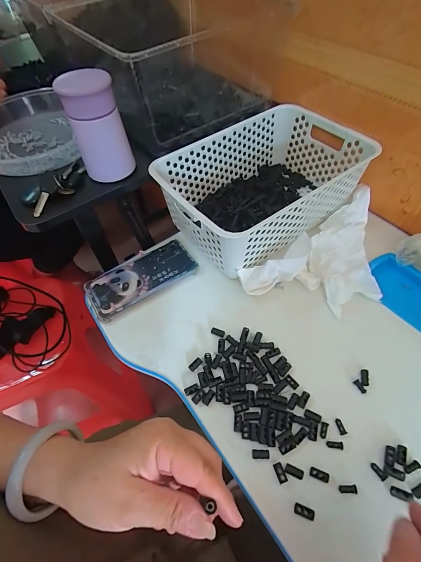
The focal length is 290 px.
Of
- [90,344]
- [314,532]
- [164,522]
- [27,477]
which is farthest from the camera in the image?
[90,344]

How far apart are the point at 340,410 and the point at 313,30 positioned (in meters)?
0.569

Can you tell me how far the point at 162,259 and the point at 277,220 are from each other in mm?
189

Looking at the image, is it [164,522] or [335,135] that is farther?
[335,135]

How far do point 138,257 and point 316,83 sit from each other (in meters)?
0.482

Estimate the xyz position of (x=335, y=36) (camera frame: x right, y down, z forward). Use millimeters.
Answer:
(197, -387, 455)

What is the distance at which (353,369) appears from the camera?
1.186 ft

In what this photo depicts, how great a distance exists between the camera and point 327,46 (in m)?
0.479

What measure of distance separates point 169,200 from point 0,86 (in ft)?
1.501

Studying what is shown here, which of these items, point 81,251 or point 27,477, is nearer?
point 27,477

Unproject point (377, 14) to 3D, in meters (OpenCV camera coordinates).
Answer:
(0.222, -0.355, 0.384)

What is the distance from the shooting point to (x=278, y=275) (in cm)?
41.2

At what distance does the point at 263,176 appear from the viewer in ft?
1.932

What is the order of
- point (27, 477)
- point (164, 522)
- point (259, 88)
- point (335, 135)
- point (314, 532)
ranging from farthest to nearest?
point (259, 88), point (335, 135), point (314, 532), point (27, 477), point (164, 522)

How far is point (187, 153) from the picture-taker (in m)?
0.473

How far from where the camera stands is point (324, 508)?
0.922ft

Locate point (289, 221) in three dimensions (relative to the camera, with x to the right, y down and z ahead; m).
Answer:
(0.114, -0.085, 0.414)

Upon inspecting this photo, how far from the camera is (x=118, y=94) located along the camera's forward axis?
530mm

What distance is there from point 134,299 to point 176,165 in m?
0.230

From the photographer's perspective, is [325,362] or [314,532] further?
[325,362]

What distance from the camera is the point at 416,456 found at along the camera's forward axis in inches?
11.92

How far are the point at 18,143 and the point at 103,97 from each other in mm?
272

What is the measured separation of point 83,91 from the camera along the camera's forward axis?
1.156 ft
